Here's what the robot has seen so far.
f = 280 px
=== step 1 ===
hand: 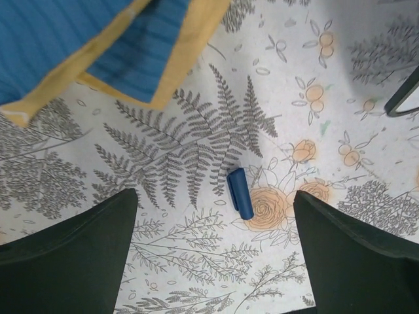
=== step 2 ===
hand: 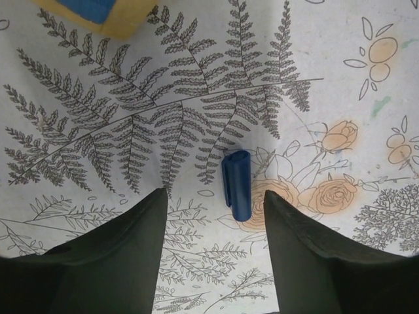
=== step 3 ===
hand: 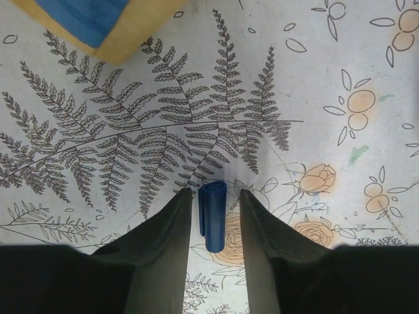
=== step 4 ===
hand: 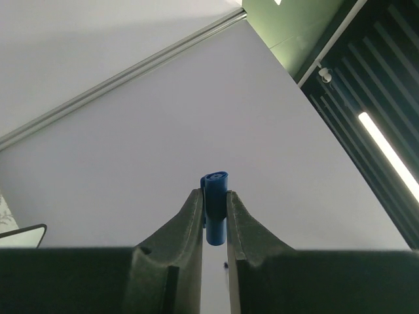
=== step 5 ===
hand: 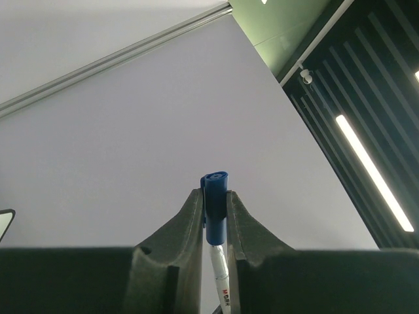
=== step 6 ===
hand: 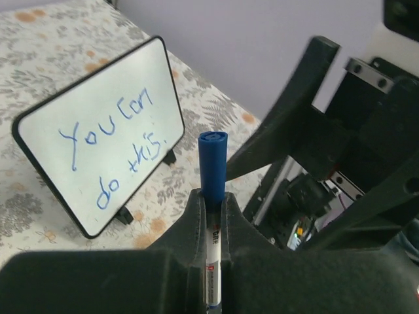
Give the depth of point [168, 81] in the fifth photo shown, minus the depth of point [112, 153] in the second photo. 0.790 m.
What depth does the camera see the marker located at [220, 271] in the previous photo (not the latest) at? 0.169 m.
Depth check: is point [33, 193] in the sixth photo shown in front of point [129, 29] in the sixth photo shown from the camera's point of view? Yes.
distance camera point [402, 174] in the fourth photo 2.542 m.
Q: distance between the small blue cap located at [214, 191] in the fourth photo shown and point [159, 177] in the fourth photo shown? 0.767 m.
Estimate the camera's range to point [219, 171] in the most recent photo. 0.120 m.
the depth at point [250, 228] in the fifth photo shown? 0.091 m.
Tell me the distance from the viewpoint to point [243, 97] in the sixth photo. 0.868 m.
